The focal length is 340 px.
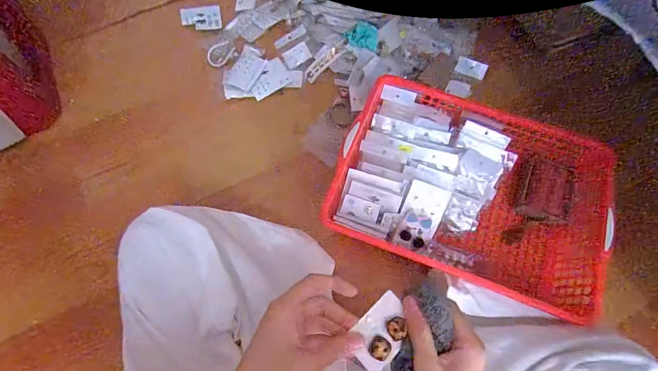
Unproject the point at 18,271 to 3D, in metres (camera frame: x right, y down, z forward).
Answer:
(-0.521, 0.144, 0.571)

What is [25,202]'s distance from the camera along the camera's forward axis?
60.9 centimetres

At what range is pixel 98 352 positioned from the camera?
0.61m

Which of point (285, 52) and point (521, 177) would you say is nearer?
point (521, 177)

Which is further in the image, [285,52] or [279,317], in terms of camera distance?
[285,52]

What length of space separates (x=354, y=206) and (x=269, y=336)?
11.37 inches

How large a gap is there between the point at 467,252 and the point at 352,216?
19.7 cm

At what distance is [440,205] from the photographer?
1.781ft

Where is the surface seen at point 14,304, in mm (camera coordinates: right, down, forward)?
(-526, 199, 570)

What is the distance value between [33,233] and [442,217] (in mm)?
704

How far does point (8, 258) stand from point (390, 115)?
0.69 m

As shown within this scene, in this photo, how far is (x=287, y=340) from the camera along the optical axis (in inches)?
11.60

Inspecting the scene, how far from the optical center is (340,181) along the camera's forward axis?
540mm

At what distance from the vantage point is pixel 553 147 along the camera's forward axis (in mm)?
573

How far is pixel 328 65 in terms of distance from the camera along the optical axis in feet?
2.27

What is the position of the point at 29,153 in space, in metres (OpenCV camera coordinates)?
(-0.547, -0.059, 0.622)

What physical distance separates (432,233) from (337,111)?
0.29 meters

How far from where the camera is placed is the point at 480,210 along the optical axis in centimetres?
59.2

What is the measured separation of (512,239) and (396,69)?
387mm

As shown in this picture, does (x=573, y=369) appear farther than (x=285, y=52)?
No

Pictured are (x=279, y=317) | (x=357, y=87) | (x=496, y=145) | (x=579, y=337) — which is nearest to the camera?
(x=279, y=317)

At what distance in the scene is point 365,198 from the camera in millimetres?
550

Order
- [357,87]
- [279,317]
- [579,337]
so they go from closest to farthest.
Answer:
[279,317] < [579,337] < [357,87]
